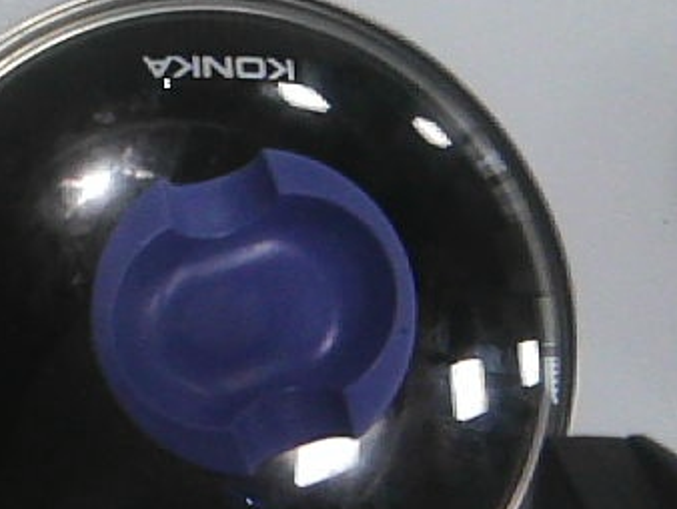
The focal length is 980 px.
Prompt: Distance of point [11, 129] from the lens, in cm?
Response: 21.4 centimetres

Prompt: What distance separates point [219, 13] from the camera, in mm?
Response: 231 millimetres

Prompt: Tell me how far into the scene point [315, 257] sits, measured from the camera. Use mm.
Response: 185 millimetres

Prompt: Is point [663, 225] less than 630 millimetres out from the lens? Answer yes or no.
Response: yes

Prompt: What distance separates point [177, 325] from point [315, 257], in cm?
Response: 2.9 centimetres

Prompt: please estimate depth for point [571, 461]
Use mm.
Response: 107 millimetres

